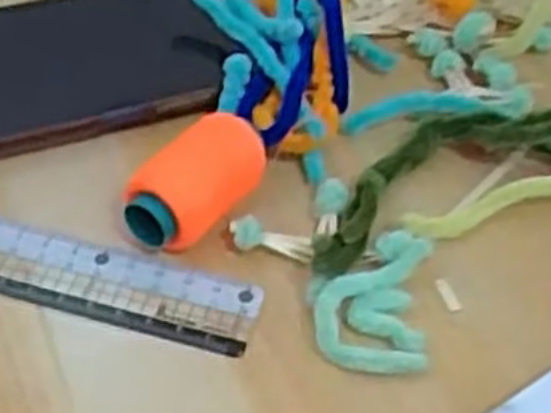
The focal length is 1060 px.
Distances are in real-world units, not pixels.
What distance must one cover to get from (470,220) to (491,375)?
0.06 meters

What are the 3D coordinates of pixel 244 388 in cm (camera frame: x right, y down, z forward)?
(-0.9, 5.5, 31.8)

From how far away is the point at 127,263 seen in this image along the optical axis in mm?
347

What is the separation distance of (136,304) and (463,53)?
0.18 m

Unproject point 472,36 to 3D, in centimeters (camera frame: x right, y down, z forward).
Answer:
(7.9, -6.8, 42.9)

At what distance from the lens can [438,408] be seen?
31.7 cm

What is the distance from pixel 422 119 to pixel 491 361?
0.11 m

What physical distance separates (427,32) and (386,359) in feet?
0.53

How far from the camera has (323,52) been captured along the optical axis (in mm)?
405

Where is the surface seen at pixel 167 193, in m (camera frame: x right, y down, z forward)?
(-0.034, -0.004, 0.335)

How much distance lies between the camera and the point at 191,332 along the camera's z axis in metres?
0.33

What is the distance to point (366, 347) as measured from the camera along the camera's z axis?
32.6 centimetres

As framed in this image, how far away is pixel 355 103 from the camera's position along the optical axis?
0.41 meters

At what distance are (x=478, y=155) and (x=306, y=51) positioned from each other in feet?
0.25

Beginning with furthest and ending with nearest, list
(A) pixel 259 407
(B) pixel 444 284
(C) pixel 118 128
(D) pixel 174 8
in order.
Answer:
1. (D) pixel 174 8
2. (C) pixel 118 128
3. (B) pixel 444 284
4. (A) pixel 259 407

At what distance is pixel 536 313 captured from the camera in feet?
1.14

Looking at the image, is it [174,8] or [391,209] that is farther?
[174,8]

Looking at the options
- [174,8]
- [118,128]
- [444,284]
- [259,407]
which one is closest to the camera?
[259,407]

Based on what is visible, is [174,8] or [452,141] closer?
[452,141]

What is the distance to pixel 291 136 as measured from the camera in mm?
378

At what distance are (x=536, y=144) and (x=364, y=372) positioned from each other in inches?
4.59

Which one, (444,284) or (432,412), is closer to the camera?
(432,412)

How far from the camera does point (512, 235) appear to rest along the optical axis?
14.48 inches
